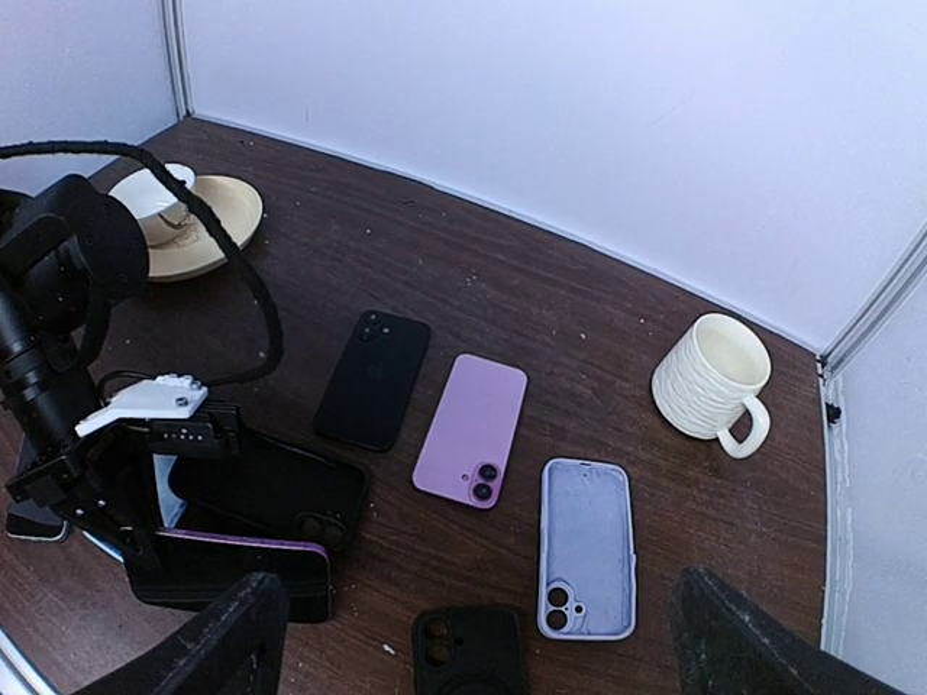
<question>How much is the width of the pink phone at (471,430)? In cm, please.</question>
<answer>6.9cm or so.</answer>
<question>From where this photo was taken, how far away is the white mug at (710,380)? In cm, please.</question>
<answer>That's 40.0cm.</answer>
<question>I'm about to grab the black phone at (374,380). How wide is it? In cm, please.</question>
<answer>Maybe 7.2cm.</answer>
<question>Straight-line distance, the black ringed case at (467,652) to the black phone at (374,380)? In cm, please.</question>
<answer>Roughly 24.2cm.</answer>
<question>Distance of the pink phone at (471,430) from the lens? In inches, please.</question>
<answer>About 16.2in from the camera.</answer>
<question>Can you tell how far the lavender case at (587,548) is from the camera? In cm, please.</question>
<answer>About 35.8cm from the camera.</answer>
